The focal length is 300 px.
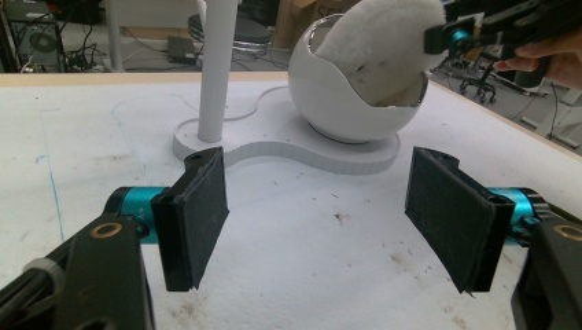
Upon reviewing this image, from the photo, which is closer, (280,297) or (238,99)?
(280,297)

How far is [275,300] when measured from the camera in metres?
0.17

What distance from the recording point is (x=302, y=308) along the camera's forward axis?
0.554 feet

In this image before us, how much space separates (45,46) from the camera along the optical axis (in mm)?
1248

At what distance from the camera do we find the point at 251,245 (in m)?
0.20

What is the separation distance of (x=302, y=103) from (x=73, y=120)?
0.661 feet

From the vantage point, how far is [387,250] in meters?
0.22

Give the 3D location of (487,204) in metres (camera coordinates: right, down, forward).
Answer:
(0.047, 0.009, 0.071)

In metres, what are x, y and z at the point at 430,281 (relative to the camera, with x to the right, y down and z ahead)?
(0.097, 0.081, 0.207)

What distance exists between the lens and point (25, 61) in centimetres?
121.4

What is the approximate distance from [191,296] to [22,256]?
0.294 feet

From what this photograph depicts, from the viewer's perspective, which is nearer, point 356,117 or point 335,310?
point 335,310

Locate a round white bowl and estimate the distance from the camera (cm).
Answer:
(343, 103), 25.6 cm

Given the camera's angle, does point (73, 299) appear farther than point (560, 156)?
No

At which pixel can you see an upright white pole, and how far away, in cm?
[218,68], 22.0 cm

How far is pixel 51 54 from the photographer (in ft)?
4.17

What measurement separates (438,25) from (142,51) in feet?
7.34

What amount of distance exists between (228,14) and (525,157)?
1.540 ft

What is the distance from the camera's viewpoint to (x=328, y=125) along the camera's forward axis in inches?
11.12

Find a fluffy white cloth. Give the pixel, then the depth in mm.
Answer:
(378, 47), 251 mm
